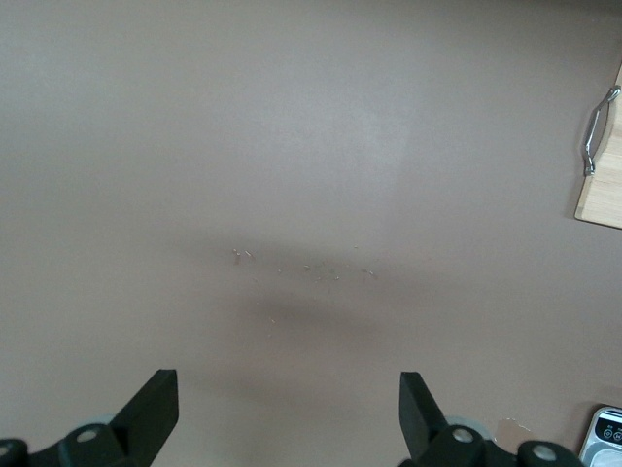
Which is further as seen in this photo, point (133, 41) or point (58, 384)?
point (58, 384)

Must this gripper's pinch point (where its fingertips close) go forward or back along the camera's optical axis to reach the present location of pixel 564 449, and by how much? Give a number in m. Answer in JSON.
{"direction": "back", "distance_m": 0.069}

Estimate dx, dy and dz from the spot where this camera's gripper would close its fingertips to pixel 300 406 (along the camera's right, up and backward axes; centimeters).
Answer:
(-1.0, -20.0, -42.2)

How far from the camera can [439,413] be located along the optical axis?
0.12 metres

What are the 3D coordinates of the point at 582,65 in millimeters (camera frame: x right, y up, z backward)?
(356, 228, -495)

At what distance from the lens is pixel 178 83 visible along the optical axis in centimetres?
52.8

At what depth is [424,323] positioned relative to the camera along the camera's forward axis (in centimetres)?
55.6

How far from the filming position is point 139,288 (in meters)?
0.57

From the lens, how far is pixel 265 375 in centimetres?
58.2

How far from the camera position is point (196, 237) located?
558 mm

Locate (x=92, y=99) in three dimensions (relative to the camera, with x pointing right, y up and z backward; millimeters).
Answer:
(-319, 199, -539)

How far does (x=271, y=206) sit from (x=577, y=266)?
445mm

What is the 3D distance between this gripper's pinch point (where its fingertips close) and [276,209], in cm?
39.7

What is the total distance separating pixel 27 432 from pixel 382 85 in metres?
0.79

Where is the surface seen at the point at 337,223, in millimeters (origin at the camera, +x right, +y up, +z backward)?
(34, 21, -543)

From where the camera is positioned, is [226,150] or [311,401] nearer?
[226,150]

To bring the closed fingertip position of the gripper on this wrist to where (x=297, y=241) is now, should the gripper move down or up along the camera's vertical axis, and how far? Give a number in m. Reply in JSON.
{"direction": "up", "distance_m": 0.057}

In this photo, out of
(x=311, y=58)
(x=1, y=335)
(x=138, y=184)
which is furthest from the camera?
(x=1, y=335)

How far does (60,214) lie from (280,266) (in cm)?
34.4

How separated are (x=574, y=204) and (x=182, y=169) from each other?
0.56m

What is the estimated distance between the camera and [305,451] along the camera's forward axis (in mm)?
596

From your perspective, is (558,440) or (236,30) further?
(558,440)

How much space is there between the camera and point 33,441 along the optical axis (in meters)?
0.62

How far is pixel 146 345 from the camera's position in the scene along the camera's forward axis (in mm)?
588

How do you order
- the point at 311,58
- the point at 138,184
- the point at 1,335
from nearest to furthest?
the point at 311,58
the point at 138,184
the point at 1,335

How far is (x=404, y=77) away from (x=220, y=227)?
0.33 m

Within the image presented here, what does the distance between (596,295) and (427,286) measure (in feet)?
0.79
